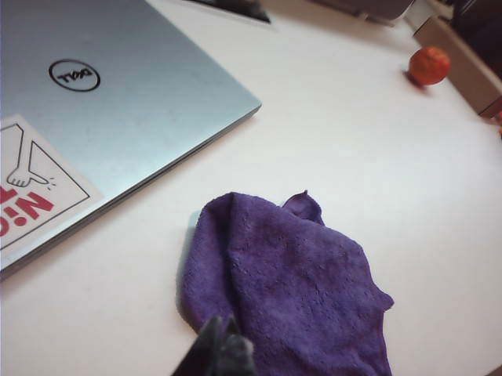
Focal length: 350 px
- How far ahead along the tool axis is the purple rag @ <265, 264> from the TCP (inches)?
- 6.1 inches.
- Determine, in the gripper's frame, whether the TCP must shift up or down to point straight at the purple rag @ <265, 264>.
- Down.
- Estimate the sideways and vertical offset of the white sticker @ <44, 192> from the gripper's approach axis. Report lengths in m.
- Left: 0.135 metres and down: 0.039 metres.
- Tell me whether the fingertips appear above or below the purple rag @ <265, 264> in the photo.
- Below.
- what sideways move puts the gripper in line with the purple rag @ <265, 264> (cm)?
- Right: 1.4 centimetres.
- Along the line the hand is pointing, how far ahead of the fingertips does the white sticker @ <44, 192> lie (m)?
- 0.142 metres.
